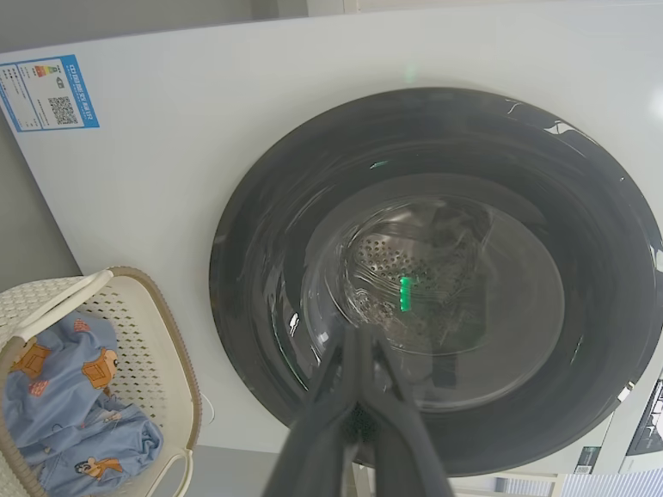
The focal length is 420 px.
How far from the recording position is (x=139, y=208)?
466 mm

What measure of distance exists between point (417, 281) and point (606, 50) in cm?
30.0

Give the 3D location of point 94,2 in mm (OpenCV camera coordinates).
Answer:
(-315, -328, 585)

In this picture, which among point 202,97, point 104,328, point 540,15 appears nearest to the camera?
point 540,15

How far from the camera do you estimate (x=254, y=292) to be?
0.457 m

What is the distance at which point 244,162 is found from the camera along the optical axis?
1.359 feet

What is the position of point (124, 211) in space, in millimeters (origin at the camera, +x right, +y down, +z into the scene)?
(-220, -39, 471)

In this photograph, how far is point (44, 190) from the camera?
48.0 centimetres

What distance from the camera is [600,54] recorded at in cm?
30.9

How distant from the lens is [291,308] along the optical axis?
0.475m

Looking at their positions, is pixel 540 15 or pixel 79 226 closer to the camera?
pixel 540 15

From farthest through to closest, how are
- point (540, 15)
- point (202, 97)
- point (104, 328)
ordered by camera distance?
point (104, 328)
point (202, 97)
point (540, 15)

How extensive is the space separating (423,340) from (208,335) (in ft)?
0.904

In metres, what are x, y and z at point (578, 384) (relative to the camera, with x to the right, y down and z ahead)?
(0.270, 0.150, 0.437)

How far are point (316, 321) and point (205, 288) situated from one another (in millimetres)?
134

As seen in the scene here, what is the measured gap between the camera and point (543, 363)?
461 mm

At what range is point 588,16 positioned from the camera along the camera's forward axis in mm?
300

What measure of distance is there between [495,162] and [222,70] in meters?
0.249

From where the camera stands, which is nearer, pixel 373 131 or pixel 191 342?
pixel 373 131

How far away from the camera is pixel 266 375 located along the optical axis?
509mm

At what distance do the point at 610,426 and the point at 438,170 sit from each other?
411 mm

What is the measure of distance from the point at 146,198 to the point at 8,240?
158mm

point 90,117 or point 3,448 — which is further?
point 90,117
